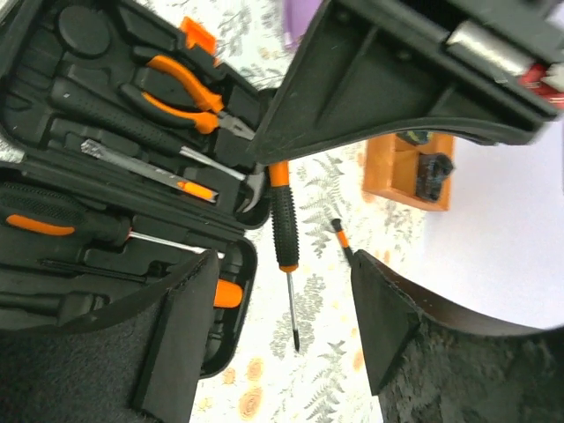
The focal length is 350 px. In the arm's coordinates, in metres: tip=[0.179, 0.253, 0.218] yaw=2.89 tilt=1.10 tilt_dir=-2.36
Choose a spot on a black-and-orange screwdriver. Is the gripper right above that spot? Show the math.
Black-and-orange screwdriver: at (285, 226)
Going straight down, the gripper lands at: (127, 238)
Gap right in the image ~ 0.021 m
Gap up in the image ~ 0.013 m
Image right, in the arm's axes = (cos(yaw), sin(yaw)) = (cos(2.89), sin(2.89)) = (-0.969, 0.249)
Image up, in the arm's axes = (-sin(yaw), cos(yaw)) = (-0.249, -0.969)
Move = gap right * image right + gap up * image up = 0.021 * (-0.969, 0.249) + 0.013 * (-0.249, -0.969) = (-0.024, -0.007) m
Goal = tip + move = (0.179, 0.253) + (-0.024, -0.007) = (0.155, 0.246) m
Length of the move = sqrt((-0.024)**2 + (-0.007)**2) = 0.025 m
Lined up (within 0.02 m)? 0.025 >= 0.02, so no
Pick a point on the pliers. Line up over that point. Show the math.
Pliers: at (206, 121)
Going straight down, the gripper lands at: (127, 238)
Gap right in the image ~ 0.074 m
Gap up in the image ~ 0.108 m
Image right, in the arm's axes = (cos(yaw), sin(yaw)) = (cos(2.89), sin(2.89)) = (-0.969, 0.249)
Image up, in the arm's axes = (-sin(yaw), cos(yaw)) = (-0.249, -0.969)
Move = gap right * image right + gap up * image up = 0.074 * (-0.969, 0.249) + 0.108 * (-0.249, -0.969) = (-0.099, -0.086) m
Goal = tip + move = (0.179, 0.253) + (-0.099, -0.086) = (0.080, 0.167) m
Length of the move = sqrt((-0.099)**2 + (-0.086)**2) = 0.131 m
Lined up before moving (within 0.02 m)? 0.131 >= 0.02, so no
